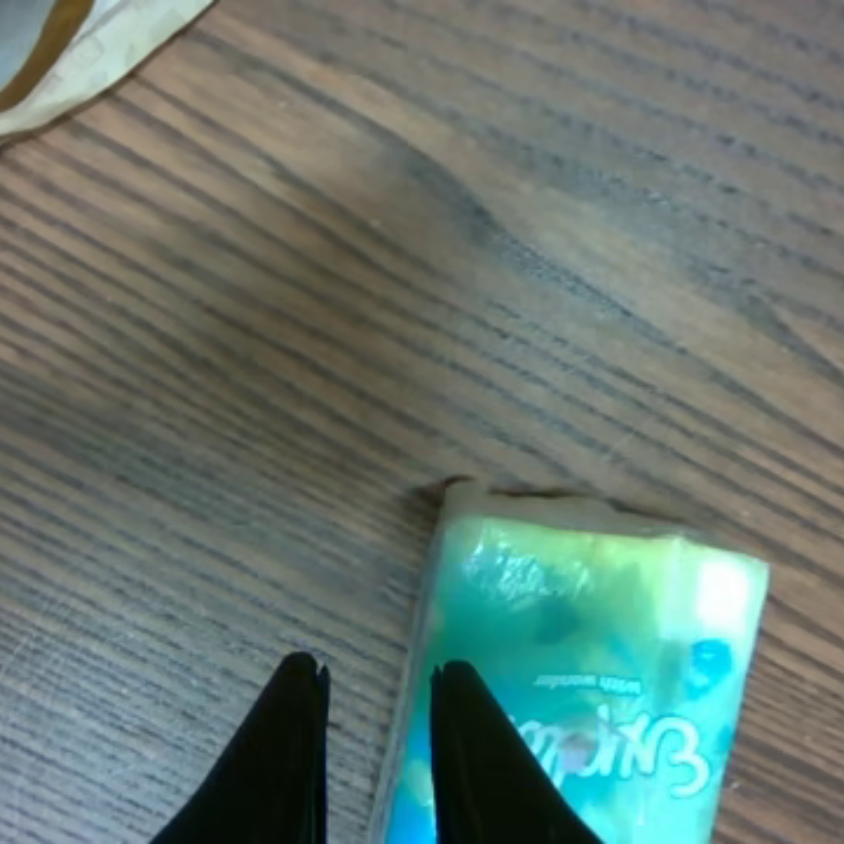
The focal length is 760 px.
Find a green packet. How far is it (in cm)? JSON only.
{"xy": [599, 610], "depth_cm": 11.4}
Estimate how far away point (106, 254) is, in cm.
13.3
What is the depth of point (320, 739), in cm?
8.2
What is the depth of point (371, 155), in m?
0.132
